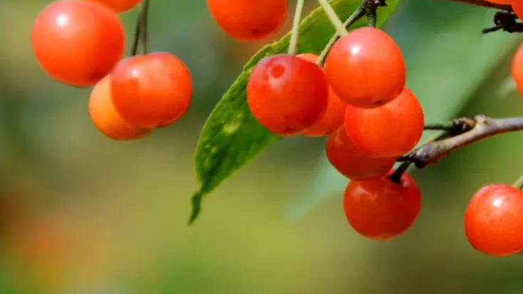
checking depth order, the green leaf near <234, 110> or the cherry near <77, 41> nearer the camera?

cherry

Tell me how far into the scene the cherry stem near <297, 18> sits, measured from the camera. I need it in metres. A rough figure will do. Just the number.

0.20

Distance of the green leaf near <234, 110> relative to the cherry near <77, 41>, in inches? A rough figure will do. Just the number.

2

